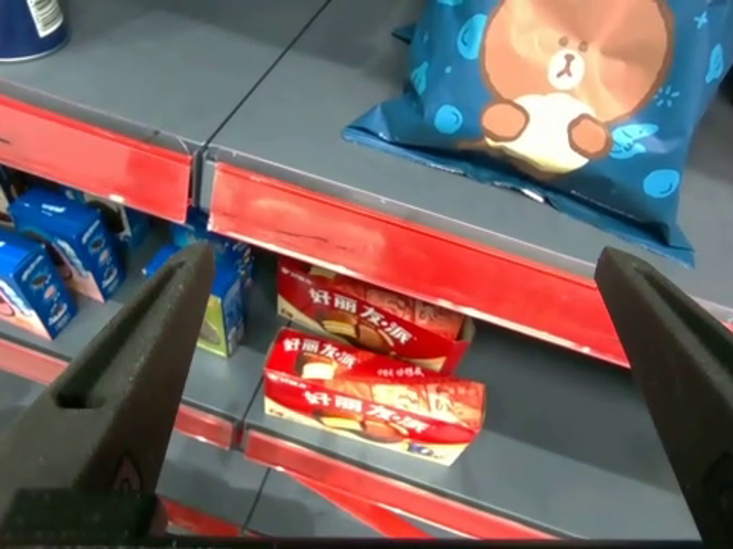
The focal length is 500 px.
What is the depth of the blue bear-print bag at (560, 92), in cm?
25.4
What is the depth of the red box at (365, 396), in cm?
52.3
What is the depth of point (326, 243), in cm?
28.1
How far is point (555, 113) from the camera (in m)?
0.250
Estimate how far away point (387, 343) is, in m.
0.621
